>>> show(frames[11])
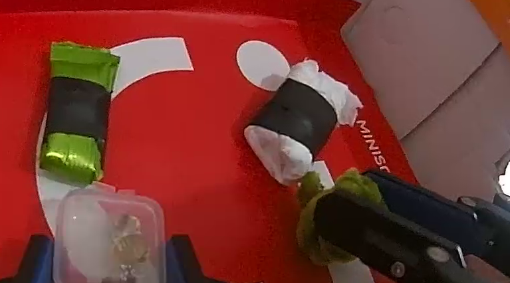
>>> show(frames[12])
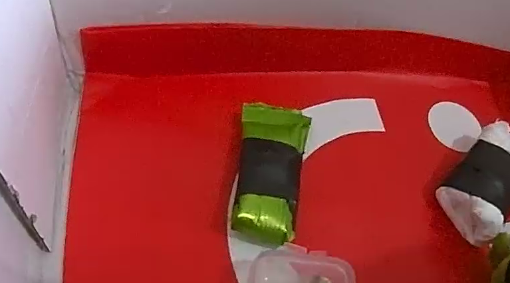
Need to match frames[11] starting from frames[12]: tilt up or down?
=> down
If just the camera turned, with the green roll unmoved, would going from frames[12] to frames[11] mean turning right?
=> yes
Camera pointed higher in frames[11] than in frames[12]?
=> no
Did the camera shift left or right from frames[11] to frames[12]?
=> left
